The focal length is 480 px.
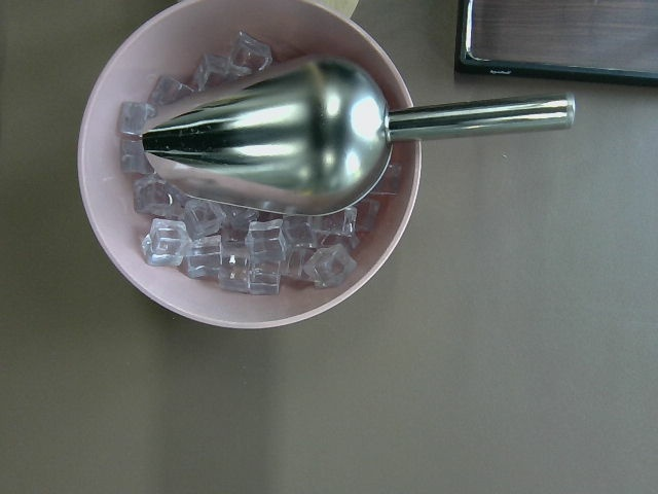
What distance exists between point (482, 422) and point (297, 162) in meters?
0.251

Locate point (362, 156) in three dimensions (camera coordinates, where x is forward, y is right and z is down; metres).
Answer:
(0.265, 0.018, -0.049)

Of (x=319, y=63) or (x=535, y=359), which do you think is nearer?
(x=319, y=63)

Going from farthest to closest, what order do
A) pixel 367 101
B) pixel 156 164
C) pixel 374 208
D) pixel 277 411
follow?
pixel 277 411
pixel 374 208
pixel 156 164
pixel 367 101

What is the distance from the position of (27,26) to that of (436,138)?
34.4 cm

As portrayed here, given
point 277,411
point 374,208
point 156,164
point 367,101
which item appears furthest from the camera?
point 277,411

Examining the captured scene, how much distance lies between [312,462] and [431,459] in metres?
0.092

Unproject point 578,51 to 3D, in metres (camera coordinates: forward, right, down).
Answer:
(0.373, 0.195, -0.152)

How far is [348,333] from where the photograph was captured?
0.371m

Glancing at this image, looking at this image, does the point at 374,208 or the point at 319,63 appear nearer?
the point at 319,63

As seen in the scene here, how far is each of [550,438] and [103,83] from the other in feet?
1.316

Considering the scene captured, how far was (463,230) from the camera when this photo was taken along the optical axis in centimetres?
37.4

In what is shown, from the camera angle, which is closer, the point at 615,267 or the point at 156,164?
the point at 156,164

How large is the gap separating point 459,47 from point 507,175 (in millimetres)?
106

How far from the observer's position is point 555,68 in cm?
36.8

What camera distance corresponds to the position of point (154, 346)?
0.371m

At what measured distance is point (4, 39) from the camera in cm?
37.9

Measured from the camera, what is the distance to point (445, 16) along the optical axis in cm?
37.9

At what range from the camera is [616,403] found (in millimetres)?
369

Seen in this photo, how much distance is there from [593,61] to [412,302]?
0.778 ft

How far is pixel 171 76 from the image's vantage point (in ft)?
1.043

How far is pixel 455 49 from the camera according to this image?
37.5 cm

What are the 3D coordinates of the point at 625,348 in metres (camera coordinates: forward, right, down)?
(0.370, 0.231, 0.080)
